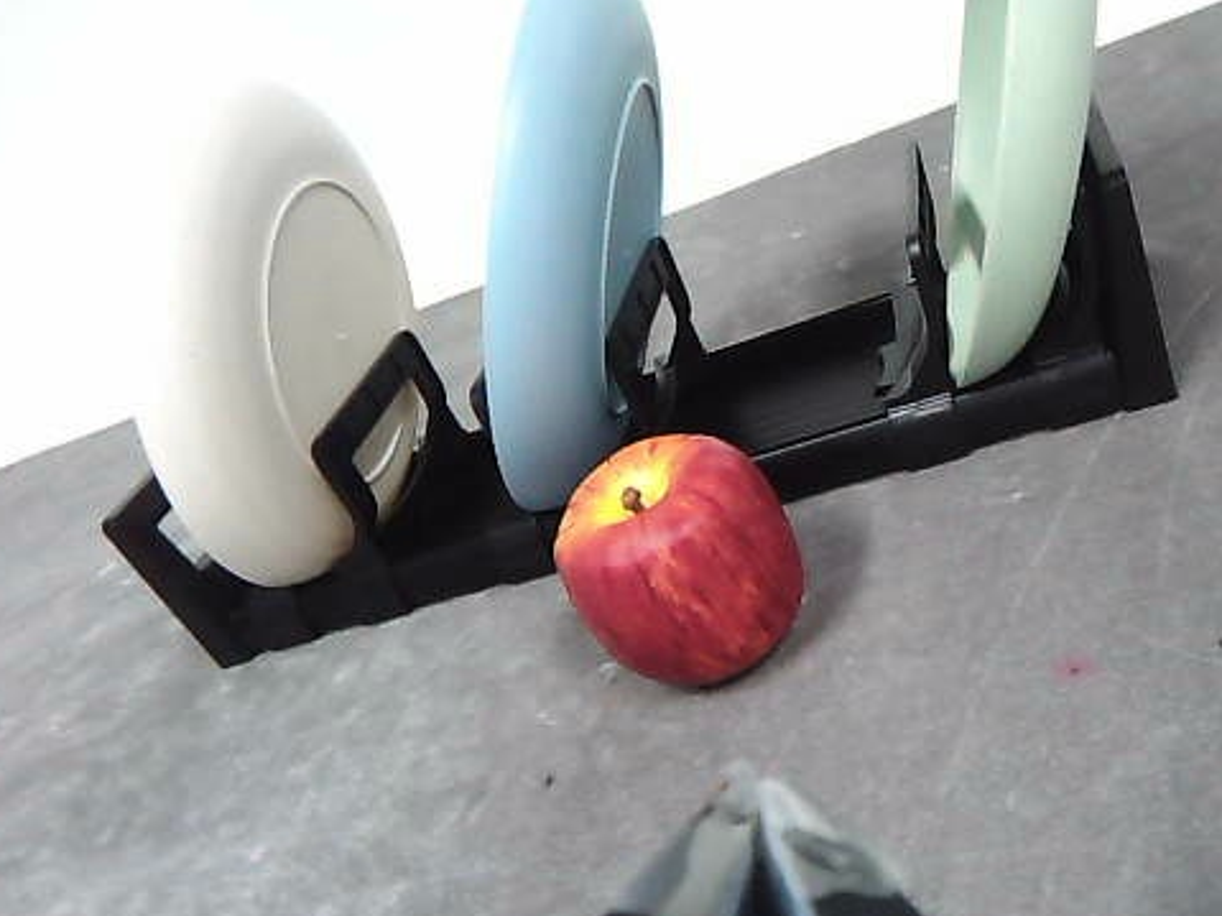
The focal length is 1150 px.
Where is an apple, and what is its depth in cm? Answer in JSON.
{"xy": [679, 560], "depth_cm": 31.4}
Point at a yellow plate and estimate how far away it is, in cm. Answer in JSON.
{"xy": [271, 330], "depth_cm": 39.9}
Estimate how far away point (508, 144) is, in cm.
33.2
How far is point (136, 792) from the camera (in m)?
0.439
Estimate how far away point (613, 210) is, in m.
0.369
